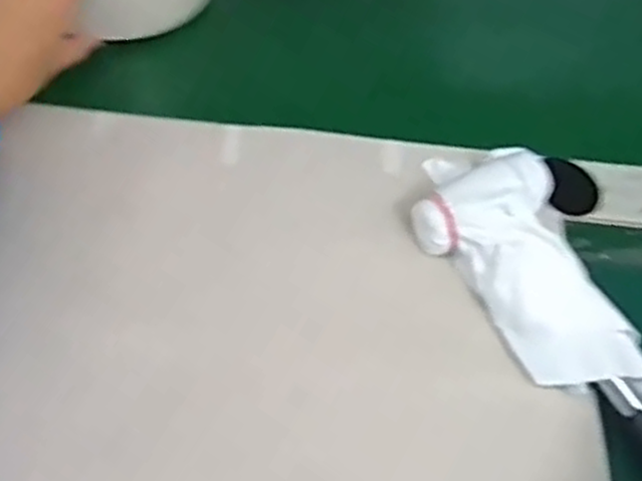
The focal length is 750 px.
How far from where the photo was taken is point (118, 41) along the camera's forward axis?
1.532ft

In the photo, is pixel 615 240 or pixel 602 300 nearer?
pixel 602 300

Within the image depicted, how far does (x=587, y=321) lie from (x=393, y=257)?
98 millimetres

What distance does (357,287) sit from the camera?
1.348ft

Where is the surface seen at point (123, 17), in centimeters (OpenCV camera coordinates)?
(-12.5, -14.0, 44.7)

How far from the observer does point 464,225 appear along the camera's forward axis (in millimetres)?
405

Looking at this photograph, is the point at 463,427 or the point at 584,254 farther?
the point at 584,254

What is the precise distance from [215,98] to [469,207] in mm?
273

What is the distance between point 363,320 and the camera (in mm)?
404

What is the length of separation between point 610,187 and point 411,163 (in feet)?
0.38

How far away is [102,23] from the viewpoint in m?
0.43

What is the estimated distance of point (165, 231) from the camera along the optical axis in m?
0.39

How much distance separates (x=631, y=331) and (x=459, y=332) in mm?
81

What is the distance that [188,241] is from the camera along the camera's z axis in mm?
390

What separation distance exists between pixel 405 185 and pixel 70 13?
21.6 centimetres

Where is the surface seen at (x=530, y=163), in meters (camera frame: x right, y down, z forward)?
(0.111, -0.044, 0.421)

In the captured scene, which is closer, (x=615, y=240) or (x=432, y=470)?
(x=432, y=470)

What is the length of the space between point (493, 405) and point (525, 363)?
0.085ft

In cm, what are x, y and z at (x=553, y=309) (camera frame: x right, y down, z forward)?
(11.1, 3.1, 39.2)

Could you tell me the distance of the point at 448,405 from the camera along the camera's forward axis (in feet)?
1.28

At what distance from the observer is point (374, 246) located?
42.1 cm
